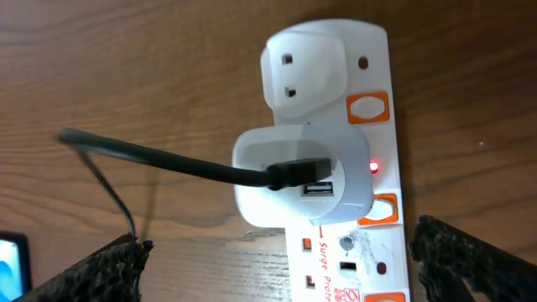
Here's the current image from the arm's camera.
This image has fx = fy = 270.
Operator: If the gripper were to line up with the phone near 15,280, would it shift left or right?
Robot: left
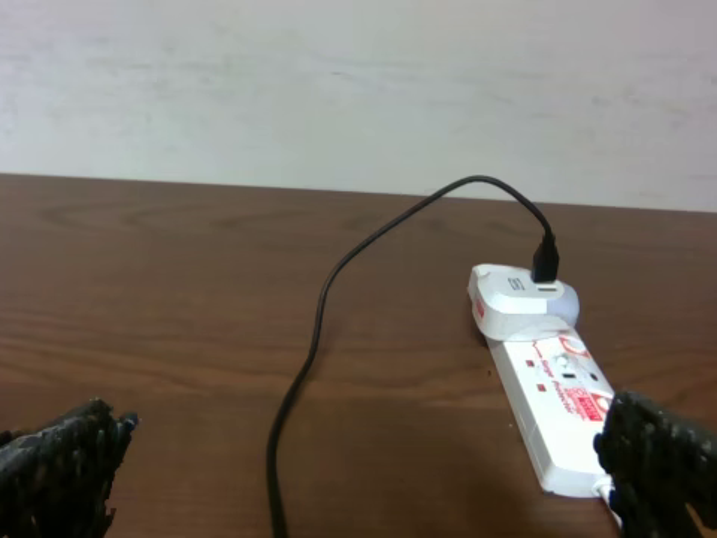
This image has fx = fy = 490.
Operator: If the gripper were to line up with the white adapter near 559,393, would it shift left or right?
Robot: right
